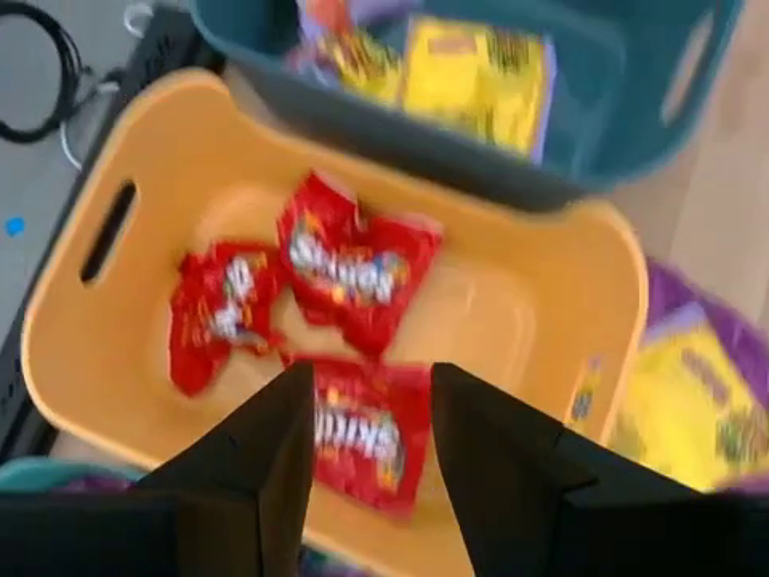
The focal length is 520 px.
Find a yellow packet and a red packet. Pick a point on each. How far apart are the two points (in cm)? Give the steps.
Yellow packet: pixel (479, 69), depth ≈ 25.9 cm
Red packet: pixel (229, 287), depth ≈ 24.6 cm
Difference in the image plane ≈ 16.4 cm
Depth difference = 25.9 − 24.6 = 1.3 cm
Total distance = √(difference in the image plane² + depth difference²) = √(16.4² + 1.3²) = 16.5 cm
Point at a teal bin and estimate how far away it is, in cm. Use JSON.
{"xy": [622, 39], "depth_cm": 26.4}
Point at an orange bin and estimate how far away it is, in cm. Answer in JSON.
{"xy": [526, 313], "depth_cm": 24.6}
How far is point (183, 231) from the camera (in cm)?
25.4
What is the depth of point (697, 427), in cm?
21.9
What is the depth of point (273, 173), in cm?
25.8
